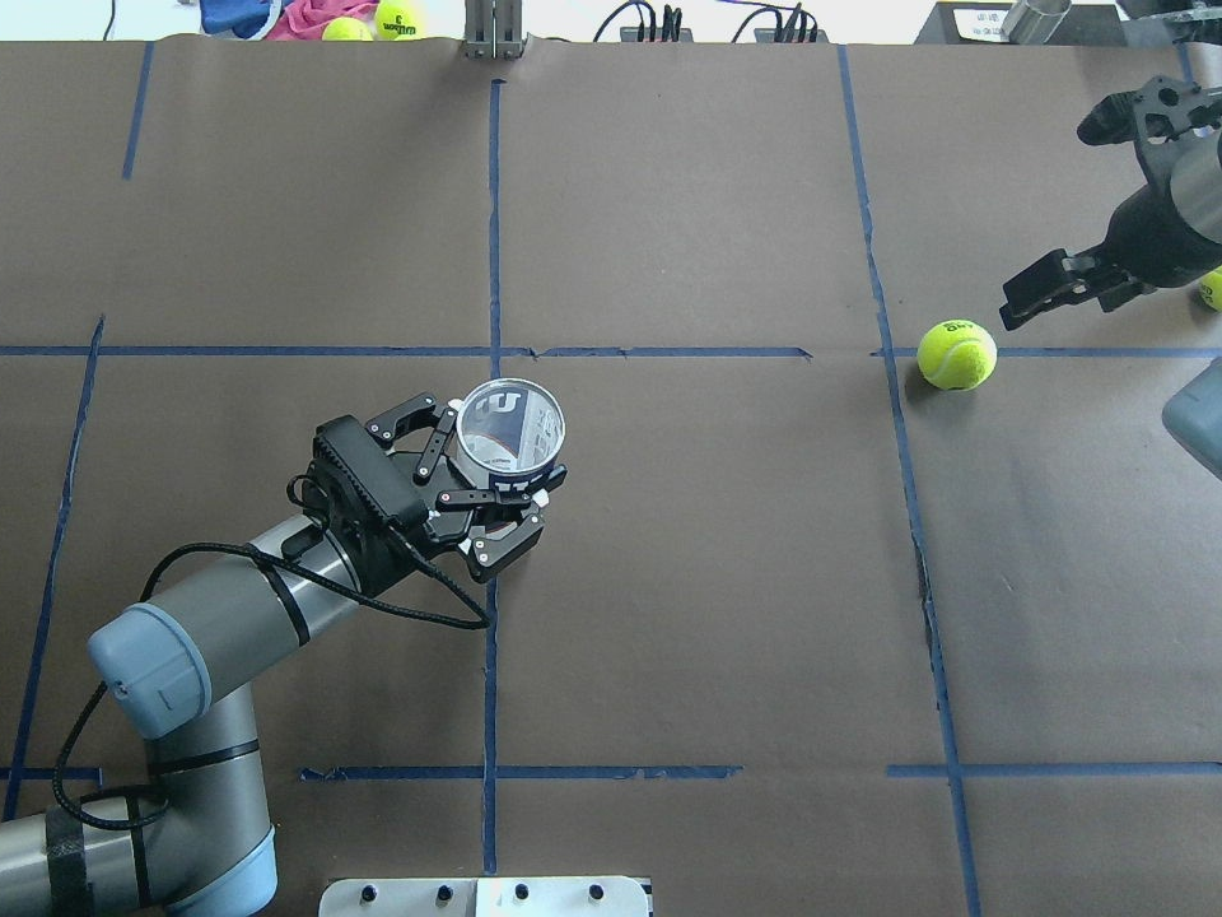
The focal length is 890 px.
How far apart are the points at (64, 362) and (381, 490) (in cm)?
53.8
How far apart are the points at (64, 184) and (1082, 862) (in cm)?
117.4
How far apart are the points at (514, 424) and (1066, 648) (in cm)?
53.8
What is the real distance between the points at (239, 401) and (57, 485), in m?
0.18
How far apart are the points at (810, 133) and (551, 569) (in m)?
0.58
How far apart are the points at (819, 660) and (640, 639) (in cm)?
15.9
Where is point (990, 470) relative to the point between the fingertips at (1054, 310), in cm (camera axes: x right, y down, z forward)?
0.2, 13.7, 10.4
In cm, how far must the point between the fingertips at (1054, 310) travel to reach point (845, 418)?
20.0
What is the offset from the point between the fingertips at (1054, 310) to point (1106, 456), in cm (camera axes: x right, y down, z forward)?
11.8, 12.3, 11.1
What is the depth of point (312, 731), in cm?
76.6
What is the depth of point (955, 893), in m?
0.73
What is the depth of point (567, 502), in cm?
84.5
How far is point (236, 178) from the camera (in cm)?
97.2
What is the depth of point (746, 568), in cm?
82.1
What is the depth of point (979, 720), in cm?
77.4
